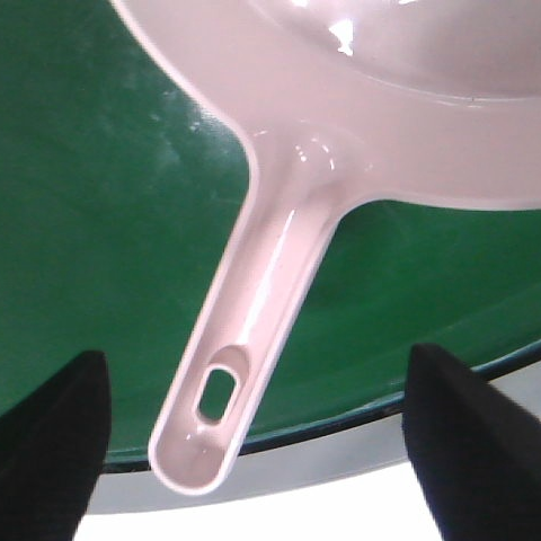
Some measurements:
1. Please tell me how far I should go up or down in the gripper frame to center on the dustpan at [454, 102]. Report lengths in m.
0.047 m up
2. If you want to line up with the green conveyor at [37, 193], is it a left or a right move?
left
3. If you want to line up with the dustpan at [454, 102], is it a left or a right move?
right
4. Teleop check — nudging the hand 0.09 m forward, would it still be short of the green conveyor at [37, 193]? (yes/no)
yes
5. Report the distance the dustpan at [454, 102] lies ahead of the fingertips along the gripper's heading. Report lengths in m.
approx. 0.094 m
